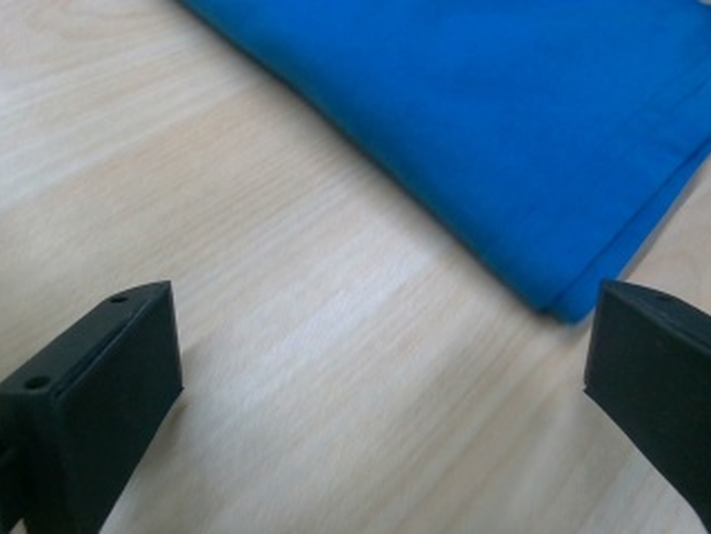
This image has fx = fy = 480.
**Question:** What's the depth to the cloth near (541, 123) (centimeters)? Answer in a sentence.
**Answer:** The range from the camera to the cloth near (541, 123) is 13.6 cm.

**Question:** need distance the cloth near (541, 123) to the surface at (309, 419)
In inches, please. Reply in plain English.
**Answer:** Straight-line distance, the cloth near (541, 123) to the surface at (309, 419): 4.0 in.

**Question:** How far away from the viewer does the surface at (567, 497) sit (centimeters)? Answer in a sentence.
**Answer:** From the lens, the surface at (567, 497) is about 9.9 cm away.

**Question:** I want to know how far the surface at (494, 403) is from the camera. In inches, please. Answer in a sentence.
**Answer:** Looking through the camera, the surface at (494, 403) is about 4.2 in away.

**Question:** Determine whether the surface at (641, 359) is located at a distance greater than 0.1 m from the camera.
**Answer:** no

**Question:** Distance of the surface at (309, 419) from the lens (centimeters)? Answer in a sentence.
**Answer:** The camera is separated from the surface at (309, 419) by 10.1 cm.

